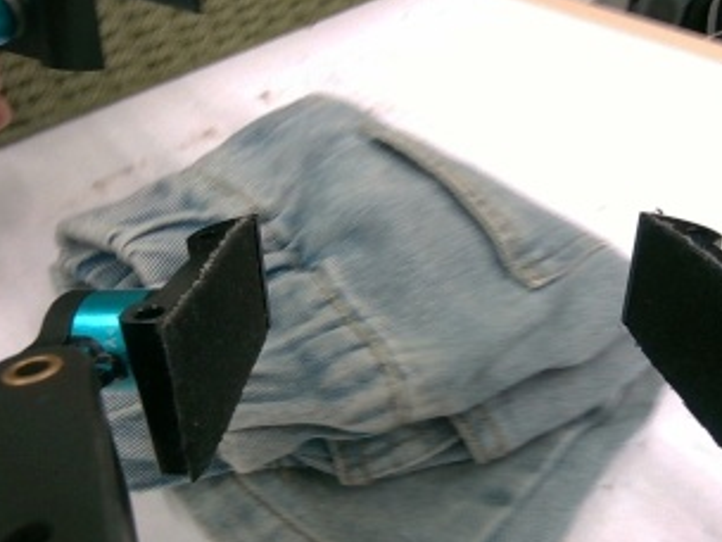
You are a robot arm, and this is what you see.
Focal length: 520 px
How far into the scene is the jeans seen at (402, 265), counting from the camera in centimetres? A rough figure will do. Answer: 16
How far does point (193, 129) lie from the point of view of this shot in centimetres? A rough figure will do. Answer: 33
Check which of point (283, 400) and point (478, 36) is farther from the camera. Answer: point (478, 36)
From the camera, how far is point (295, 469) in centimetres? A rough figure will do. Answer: 16
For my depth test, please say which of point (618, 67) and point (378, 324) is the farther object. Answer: point (618, 67)
